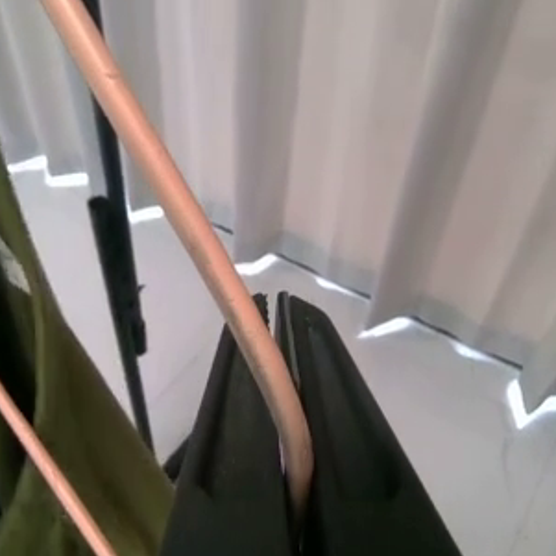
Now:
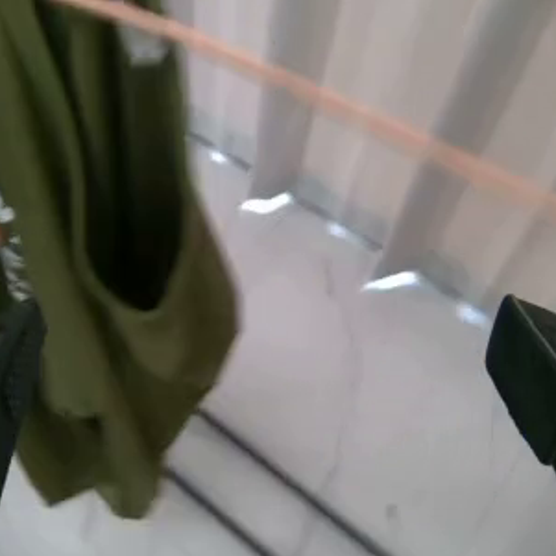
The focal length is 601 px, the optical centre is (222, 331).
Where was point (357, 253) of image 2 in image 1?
[348, 305]
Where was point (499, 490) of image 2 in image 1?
[518, 530]
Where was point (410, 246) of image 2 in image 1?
[398, 293]
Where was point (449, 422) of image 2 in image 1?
[459, 464]
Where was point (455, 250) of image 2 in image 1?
[442, 291]
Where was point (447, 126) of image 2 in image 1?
[418, 177]
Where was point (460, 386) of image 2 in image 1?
[466, 426]
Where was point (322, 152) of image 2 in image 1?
[301, 210]
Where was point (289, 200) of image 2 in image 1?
[275, 259]
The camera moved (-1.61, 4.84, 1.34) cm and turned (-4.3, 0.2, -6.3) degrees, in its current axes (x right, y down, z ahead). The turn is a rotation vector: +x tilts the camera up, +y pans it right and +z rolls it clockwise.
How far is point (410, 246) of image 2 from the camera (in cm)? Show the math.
Match in image 1: (398, 293)
Lens distortion: small
Without the rotation = (398, 293) rotated by (4.3, -0.2, 6.3) degrees = (402, 267)
Disparity in y = 267 − 246 = 21 px
Pixels from centre = 267 − 331 = -64 px
Depth = (focal length × move down − pixels from centre × move ahead) ÷ disparity = (601 × 4.84 − (-64) × 1.34) ÷ 21 = (2908.84 − (-85.76)) ÷ 21 = 2994.6 ÷ 21 = 142.6 cm
